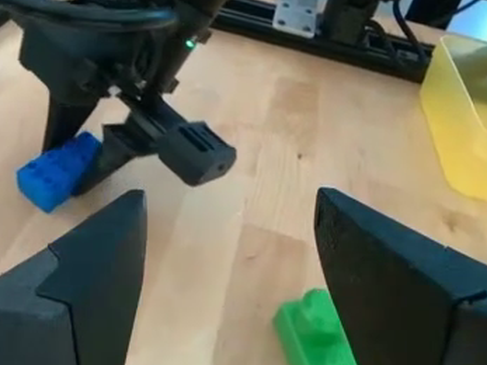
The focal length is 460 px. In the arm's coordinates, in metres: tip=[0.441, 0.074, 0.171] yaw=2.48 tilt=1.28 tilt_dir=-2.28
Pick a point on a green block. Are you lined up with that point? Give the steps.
Green block: pixel (305, 322)
Spot straight below the gripper: below the picture
Error right in the picture ≈ 0.076 m
Error up in the picture ≈ 0.062 m
Picture right, in the arm's axes = (cos(yaw), sin(yaw)) = (cos(2.48), sin(2.48)) = (-0.789, 0.614)
Picture up, in the arm's axes = (-sin(yaw), cos(yaw)) = (-0.614, -0.789)
Move = error right · picture right + error up · picture up = 0.076 · (-0.789, 0.614) + 0.062 · (-0.614, -0.789) = (-0.098, -0.002) m
Goal = tip + move = (0.441, 0.074) + (-0.098, -0.002) = (0.343, 0.072) m
Distance to move = √((-0.098)² + (-0.002)²) = 0.098 m
Lined up (within 0.02 m)? 0.098 ≥ 0.02, so no
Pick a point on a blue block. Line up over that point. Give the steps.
Blue block: pixel (49, 176)
Spot straight below the gripper: below the picture
Error right in the picture ≈ -0.084 m
Error up in the picture ≈ 0.159 m
Picture right, in the arm's axes = (cos(yaw), sin(yaw)) = (cos(2.48), sin(2.48)) = (-0.789, 0.614)
Picture up, in the arm's axes = (-sin(yaw), cos(yaw)) = (-0.614, -0.789)
Move = error right · picture right + error up · picture up = -0.084 · (-0.789, 0.614) + 0.159 · (-0.614, -0.789) = (-0.031, -0.177) m
Goal = tip + move = (0.441, 0.074) + (-0.031, -0.177) = (0.410, -0.103) m
Distance to move = √((-0.031)² + (-0.177)²) = 0.180 m
Already lined up (within 0.02 m)? 0.180 ≥ 0.02, so no
